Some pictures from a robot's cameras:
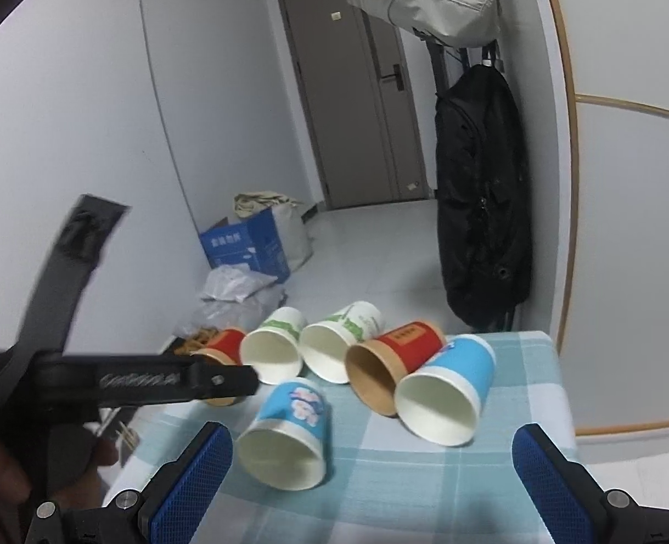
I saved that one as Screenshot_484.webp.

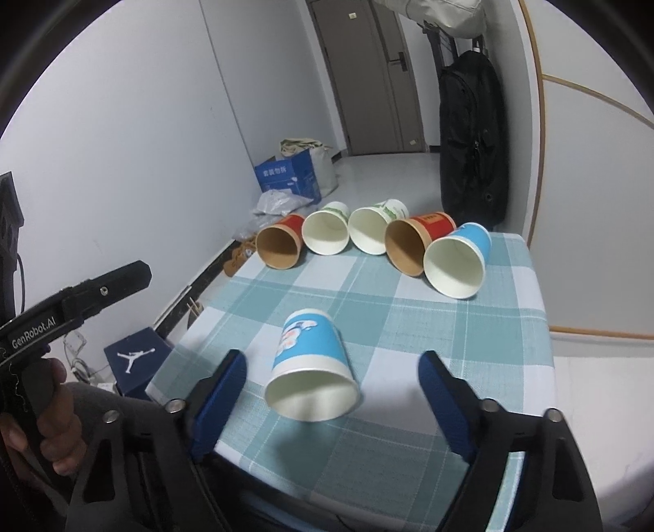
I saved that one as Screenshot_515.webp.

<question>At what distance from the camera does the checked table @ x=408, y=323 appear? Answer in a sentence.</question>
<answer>That's 25.5 centimetres.</answer>
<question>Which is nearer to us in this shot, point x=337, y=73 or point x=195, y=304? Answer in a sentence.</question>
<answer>That's point x=195, y=304.</answer>
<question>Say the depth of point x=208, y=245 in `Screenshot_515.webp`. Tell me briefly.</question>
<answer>Depth: 120.8 centimetres.</answer>
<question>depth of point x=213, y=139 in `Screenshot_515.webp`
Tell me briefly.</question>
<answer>Estimated at 110.4 centimetres.</answer>
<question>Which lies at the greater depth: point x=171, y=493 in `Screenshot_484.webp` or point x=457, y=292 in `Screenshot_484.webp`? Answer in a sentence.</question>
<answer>My answer is point x=457, y=292 in `Screenshot_484.webp`.</answer>
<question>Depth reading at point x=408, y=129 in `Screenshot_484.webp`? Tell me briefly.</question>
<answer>Somewhere near 237.0 centimetres.</answer>
